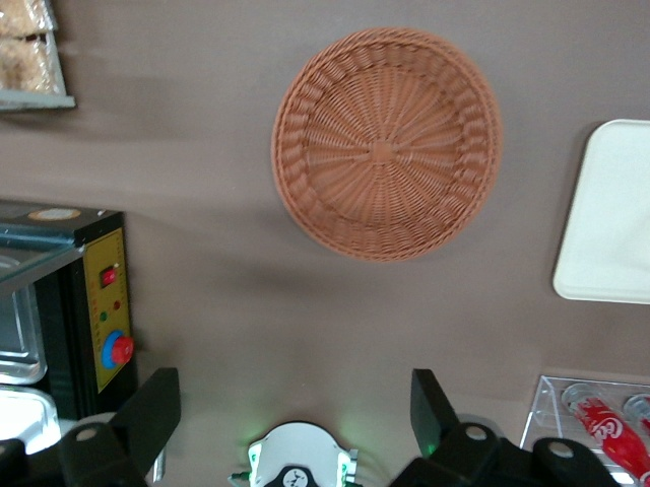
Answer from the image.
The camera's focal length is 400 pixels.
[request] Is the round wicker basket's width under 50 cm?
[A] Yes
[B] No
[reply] A
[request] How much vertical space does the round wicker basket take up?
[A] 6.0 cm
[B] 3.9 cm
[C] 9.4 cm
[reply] A
